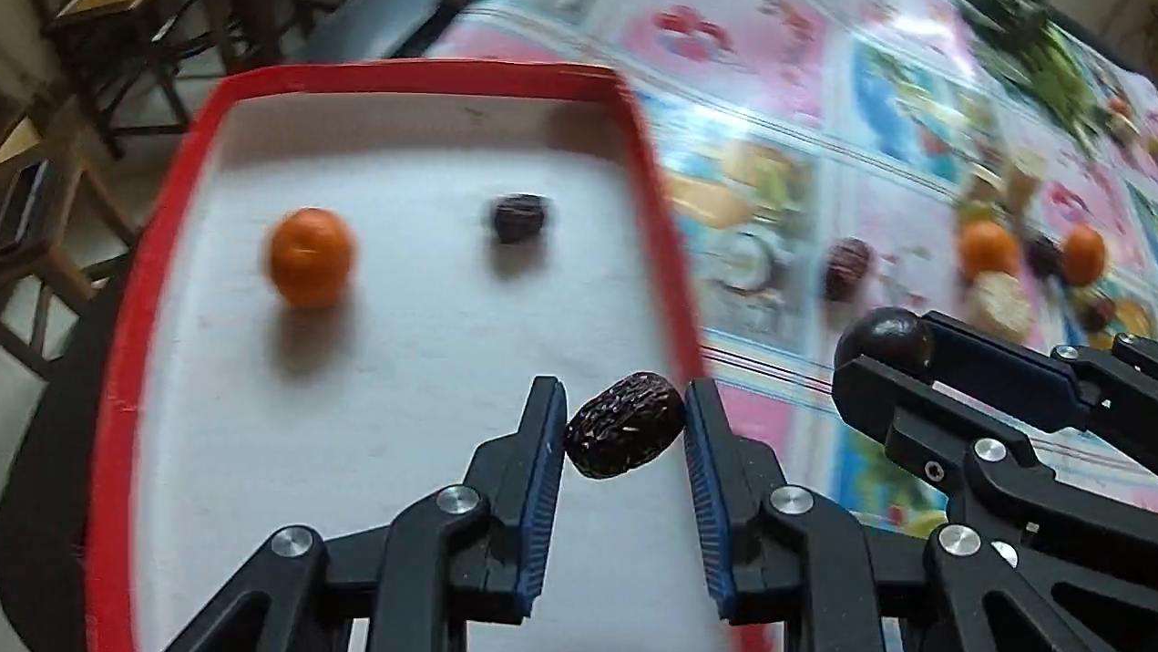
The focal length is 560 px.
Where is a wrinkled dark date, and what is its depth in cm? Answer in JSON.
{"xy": [624, 428], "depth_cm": 11.2}
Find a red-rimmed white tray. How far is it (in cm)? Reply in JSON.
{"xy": [413, 81], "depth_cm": 24.1}
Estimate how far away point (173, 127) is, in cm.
108.0
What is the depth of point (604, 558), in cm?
15.8
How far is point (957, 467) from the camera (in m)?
0.09
